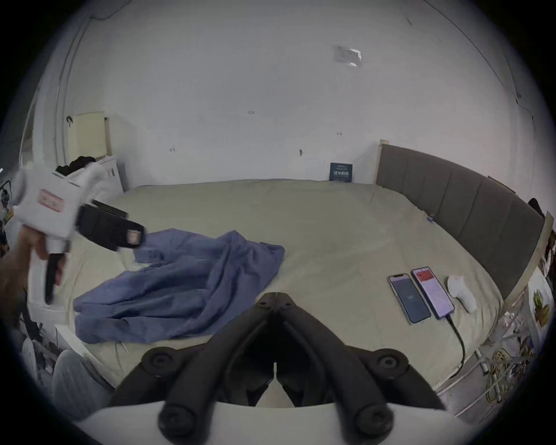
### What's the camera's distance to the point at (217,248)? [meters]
It's roughly 0.364 meters from the lens.

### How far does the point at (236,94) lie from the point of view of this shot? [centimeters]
Depth: 86.3 centimeters.

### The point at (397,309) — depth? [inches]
The camera is 10.4 inches from the point at (397,309).

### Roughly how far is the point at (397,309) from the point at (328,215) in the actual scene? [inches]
About 16.2 inches apart.

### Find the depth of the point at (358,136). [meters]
Maybe 0.999 meters.

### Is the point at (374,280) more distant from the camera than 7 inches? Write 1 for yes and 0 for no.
1

